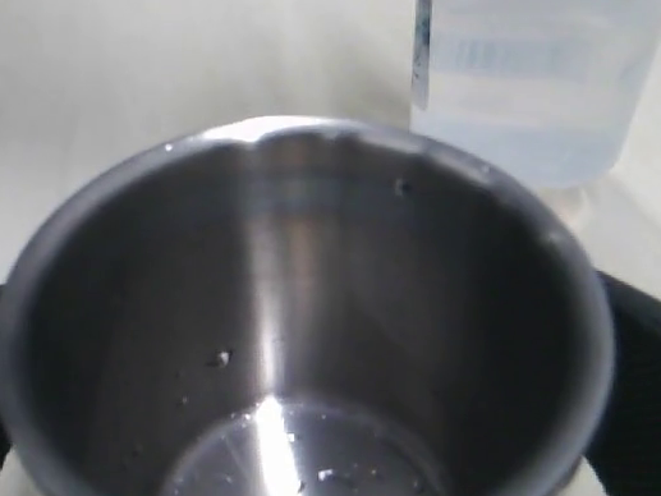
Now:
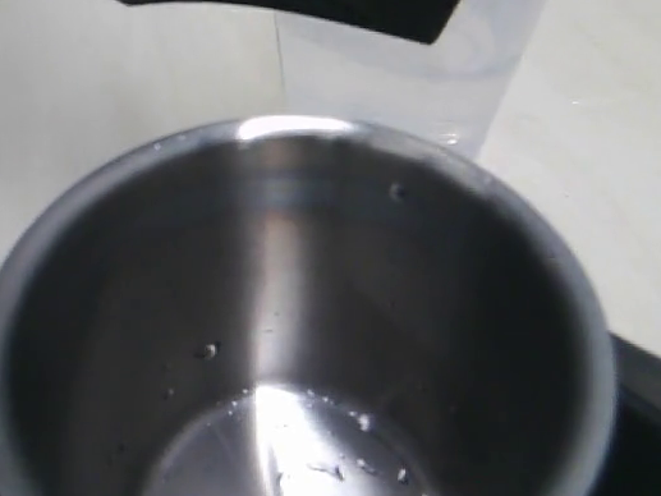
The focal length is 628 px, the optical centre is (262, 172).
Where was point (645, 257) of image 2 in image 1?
out of view
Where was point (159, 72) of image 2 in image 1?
[317, 72]
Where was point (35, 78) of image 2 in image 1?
[188, 69]
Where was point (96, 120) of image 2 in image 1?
[255, 109]
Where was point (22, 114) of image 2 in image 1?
[177, 99]
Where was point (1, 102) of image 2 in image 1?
[156, 88]
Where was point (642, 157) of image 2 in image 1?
out of view
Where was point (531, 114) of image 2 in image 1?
out of view
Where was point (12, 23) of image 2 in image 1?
[163, 23]
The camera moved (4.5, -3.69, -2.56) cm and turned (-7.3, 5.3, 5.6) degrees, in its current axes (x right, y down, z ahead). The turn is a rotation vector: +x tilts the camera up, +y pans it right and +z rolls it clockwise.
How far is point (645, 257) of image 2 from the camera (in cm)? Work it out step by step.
Same point in image 1: out of view, so can't triangulate
Estimated depth ≈ 22.2 cm
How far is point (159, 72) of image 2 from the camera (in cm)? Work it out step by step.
Same point in image 1: (317, 72)
Lens distortion: small
Corrected for the turn = (317, 72) rotated by (7.3, -5.3, -5.6) degrees = (245, -14)
Parallax in x = 245 - 159 = 86 px
Pixels from centre = 245 - 262 = -17 px
Depth = (focal length * move right - pixels from centre * move ahead) / parallax = (628 * 4.5 - (-17) * (-2.56)) / 86 = (2826 - 43.52) / 86 = 2782.48 / 86 = 32.4 cm
